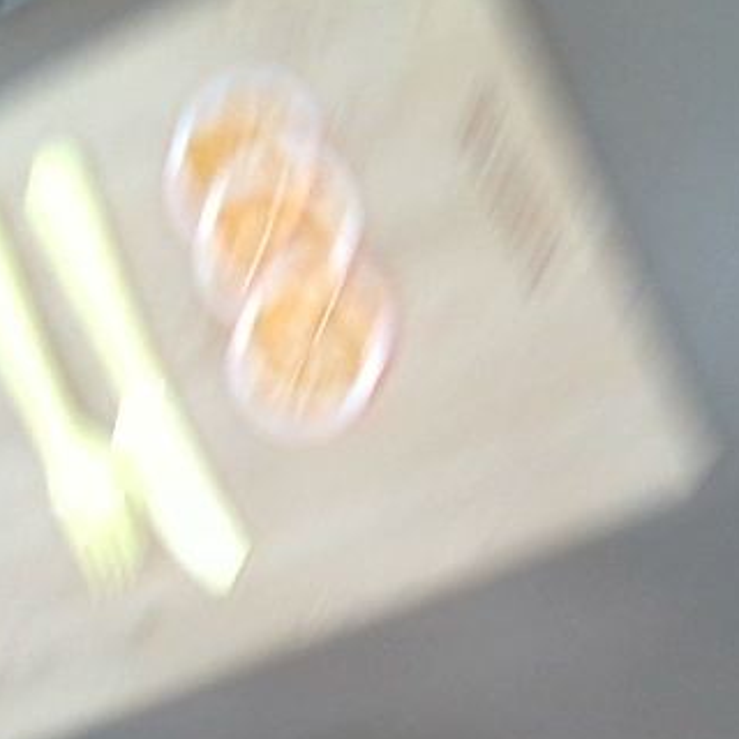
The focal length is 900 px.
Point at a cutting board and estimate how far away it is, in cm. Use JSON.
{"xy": [532, 423], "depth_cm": 31.7}
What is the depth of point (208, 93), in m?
0.34
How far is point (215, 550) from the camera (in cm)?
33.9
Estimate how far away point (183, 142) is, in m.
0.34
